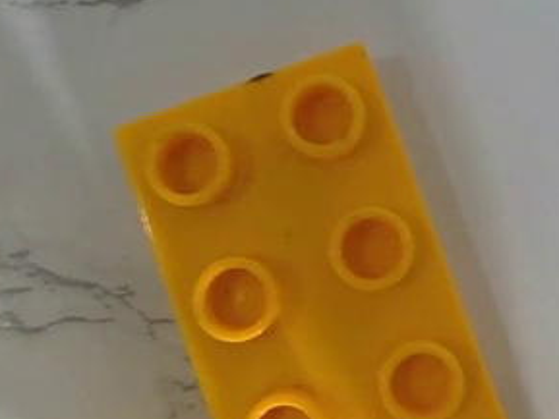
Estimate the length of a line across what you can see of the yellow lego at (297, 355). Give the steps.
Real size ≈ 3.0 cm
Edges: (204, 390), (456, 298)
Size in the image = √((456 − 204)² + (390 − 298)²) = 268 px
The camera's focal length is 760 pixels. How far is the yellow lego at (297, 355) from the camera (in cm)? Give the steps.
Depth = focal length × real size ÷ size in the image = 760 × 3.0 ÷ 268 = 8.5 cm
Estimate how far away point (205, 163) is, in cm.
8.7
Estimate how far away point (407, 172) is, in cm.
8.8
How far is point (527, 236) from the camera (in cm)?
9.9
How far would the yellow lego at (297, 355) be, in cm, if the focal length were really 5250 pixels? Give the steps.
Depth = focal length × real size ÷ size in the image = 5250 × 3.0 ÷ 268 = 58.8 cm
